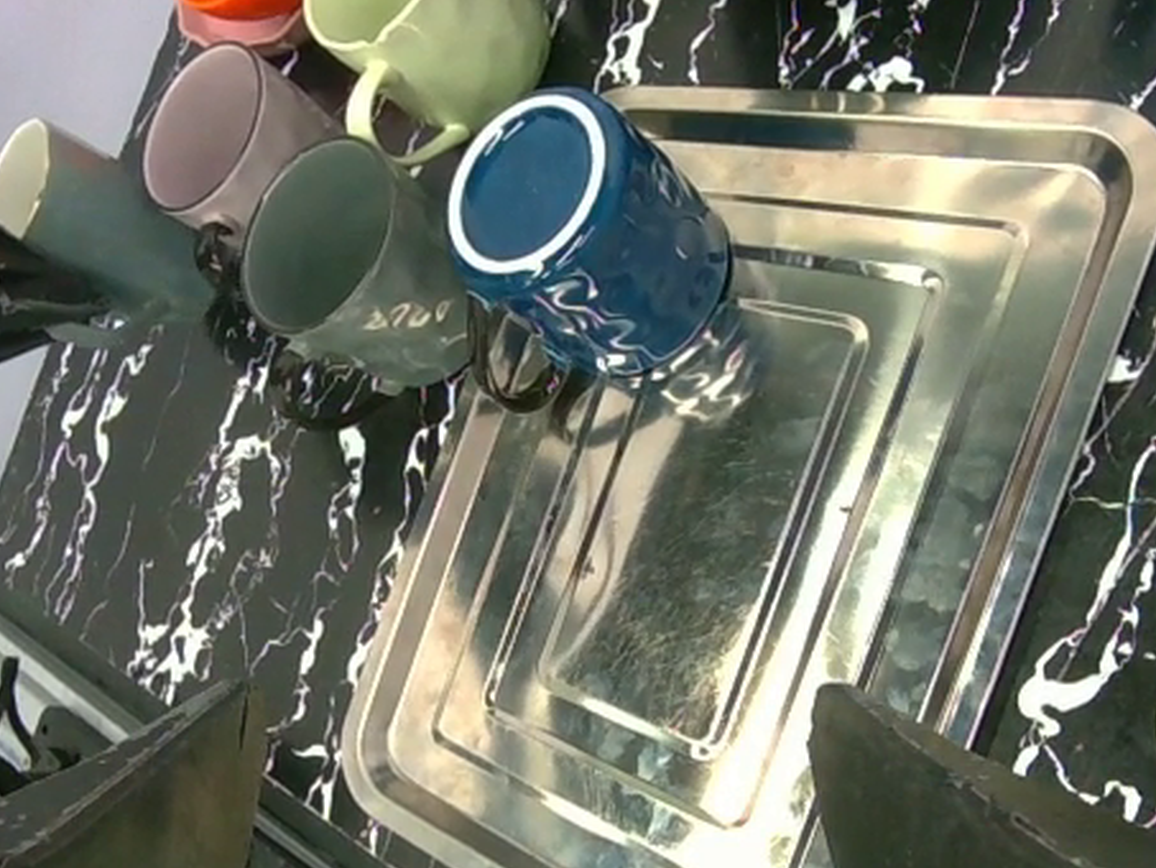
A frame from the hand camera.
**Pulling the dark green mug at (345, 256) to centre it in the picture: is the leading edge its right or left side? Format: JSON**
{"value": "right"}

**To move the dark green mug at (345, 256) farther from the frame's centre, would a right or left pan of the camera help? Format: JSON**
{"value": "right"}

**With sorted(objs, key=lambda o: -o.x), would the steel tray at (996, 409) appear after or before a detection at the image's centre column? Format: JSON**
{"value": "before"}

